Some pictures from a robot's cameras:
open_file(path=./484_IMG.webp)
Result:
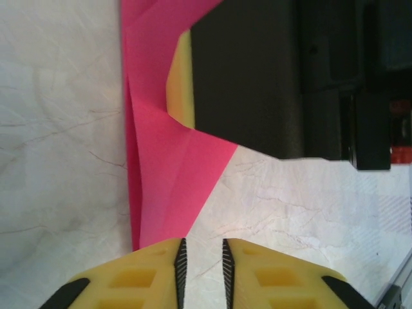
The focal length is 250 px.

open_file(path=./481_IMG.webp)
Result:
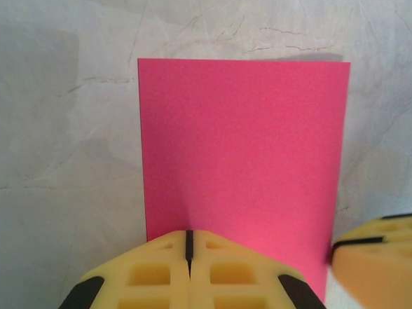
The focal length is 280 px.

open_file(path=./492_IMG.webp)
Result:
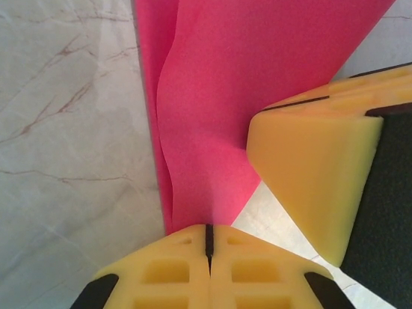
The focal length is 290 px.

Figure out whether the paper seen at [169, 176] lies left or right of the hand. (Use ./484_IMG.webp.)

Left

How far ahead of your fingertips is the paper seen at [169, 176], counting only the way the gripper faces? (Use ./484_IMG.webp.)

0.046 m

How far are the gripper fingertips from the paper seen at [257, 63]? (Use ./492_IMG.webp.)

0.057 m

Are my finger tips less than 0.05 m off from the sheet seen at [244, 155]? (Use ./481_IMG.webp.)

Yes

